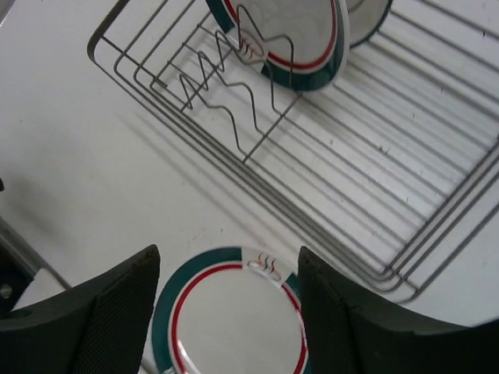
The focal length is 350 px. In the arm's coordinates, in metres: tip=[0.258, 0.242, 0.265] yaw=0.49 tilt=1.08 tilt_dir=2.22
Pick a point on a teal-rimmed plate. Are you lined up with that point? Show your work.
Teal-rimmed plate: at (228, 340)
Where the gripper would land if lowered vertically: (299, 268)
Offset right in the image ~ -0.081 m
Offset up in the image ~ -0.082 m
Image right, in the arm's axes = (cos(yaw), sin(yaw)) = (cos(0.49), sin(0.49)) = (0.882, 0.471)
Image up, in the arm's axes = (-sin(yaw), cos(yaw)) = (-0.471, 0.882)
Move = offset right * image right + offset up * image up = -0.081 * (0.882, 0.471) + (-0.082) * (-0.471, 0.882) = (-0.033, -0.110) m
Goal = tip + move = (0.258, 0.242) + (-0.033, -0.110) = (0.225, 0.132) m
Length of the move = sqrt((-0.033)**2 + (-0.110)**2) = 0.115 m
Lined up (within 0.02 m)? 0.115 >= 0.02, so no
